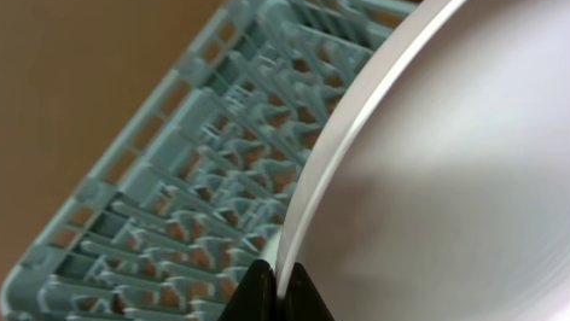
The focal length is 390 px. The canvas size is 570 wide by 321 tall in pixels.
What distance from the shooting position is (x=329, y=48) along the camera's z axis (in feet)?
1.500

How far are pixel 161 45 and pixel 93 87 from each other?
10.8 centimetres

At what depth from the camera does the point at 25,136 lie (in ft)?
1.541

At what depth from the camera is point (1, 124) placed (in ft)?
1.463

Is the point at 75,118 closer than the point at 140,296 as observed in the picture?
No

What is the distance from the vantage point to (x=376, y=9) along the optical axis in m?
0.372

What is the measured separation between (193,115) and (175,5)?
16.4 centimetres

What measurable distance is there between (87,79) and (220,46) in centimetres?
17.5

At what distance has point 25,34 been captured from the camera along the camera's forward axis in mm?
422

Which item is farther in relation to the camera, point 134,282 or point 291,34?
point 291,34

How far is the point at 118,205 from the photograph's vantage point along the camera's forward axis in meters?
0.481

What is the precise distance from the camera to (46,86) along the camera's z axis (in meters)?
0.460

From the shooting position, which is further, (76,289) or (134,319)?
(76,289)

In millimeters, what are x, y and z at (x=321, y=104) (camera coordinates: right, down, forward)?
(40, -62, 430)

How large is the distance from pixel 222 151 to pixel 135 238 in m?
0.152

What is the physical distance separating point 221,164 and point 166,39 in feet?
0.680

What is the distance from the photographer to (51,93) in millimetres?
468

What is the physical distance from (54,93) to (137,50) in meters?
0.116

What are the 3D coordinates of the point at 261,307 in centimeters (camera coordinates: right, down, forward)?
(-0.4, 2.6, 7.1)

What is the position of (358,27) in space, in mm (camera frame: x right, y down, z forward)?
(79, -145, 420)

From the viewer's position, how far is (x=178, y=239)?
18.24 inches
